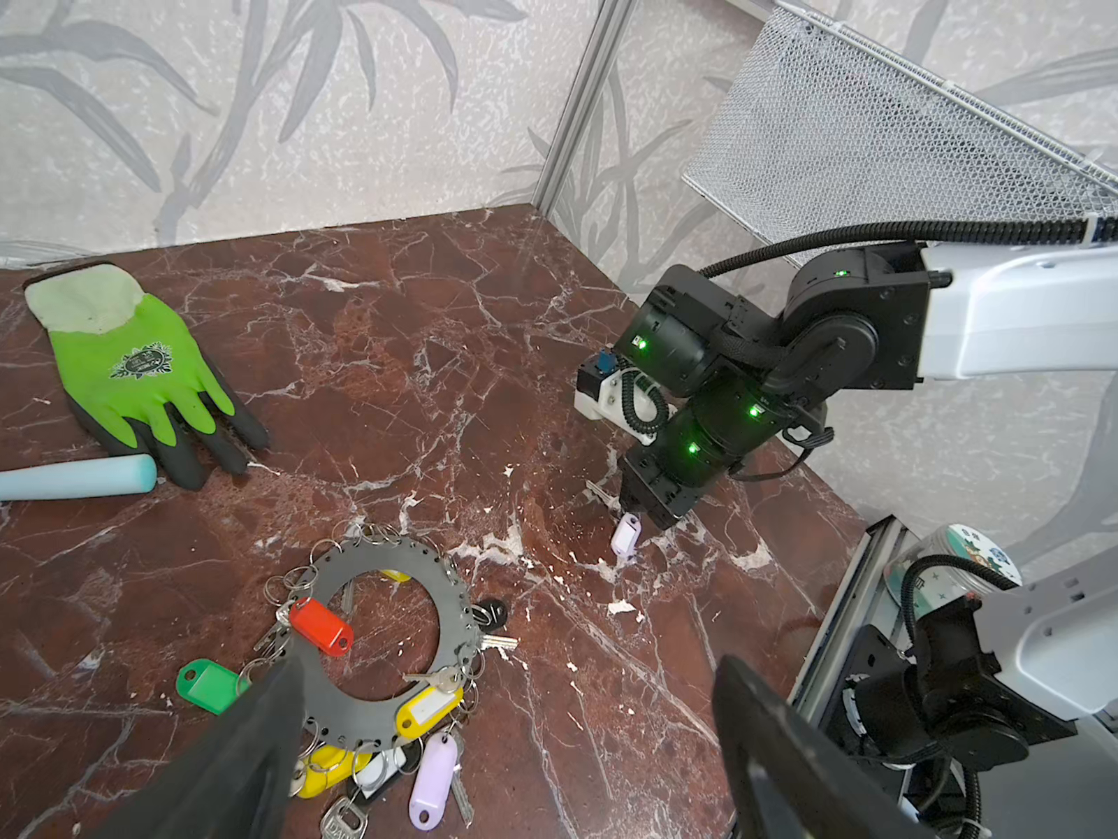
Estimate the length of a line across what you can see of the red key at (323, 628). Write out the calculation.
Physical span ≈ 4.8 cm
Opposite edges: (294, 606), (349, 648)
Apparent span = sqrt((349 - 294)^2 + (648 - 606)^2) = 69 px
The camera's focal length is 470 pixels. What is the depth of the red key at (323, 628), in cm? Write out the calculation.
Depth = focal length * physical span / apparent span = 470 * 4.8 / 69 = 32.7 cm
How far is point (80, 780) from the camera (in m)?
0.255
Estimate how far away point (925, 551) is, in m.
0.529
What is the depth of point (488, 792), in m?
0.314
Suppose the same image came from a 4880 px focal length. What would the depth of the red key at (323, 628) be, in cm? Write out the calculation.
Depth = focal length * physical span / apparent span = 4880 * 4.8 / 69 = 339.5 cm
